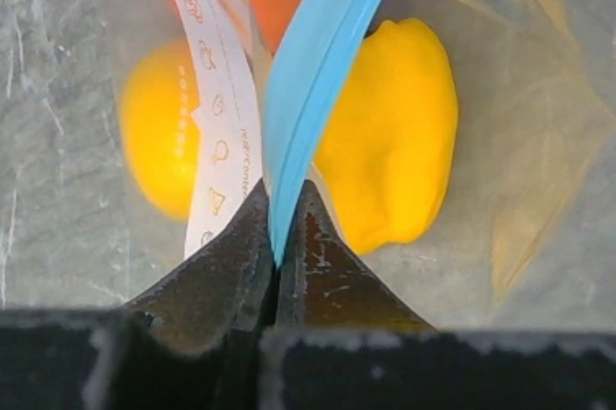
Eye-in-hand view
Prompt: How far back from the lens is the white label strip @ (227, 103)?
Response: around 26 centimeters

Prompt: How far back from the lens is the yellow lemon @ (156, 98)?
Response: around 28 centimeters

